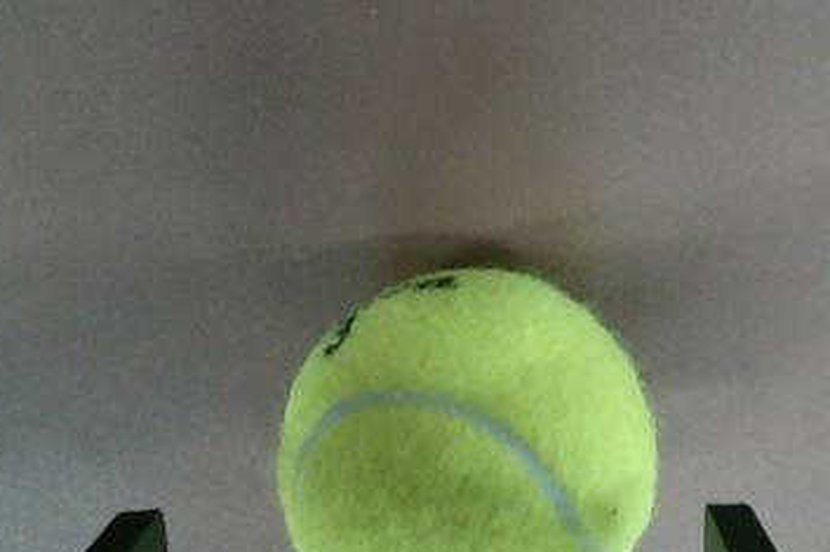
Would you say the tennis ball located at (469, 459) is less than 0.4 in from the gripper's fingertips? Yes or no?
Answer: No.
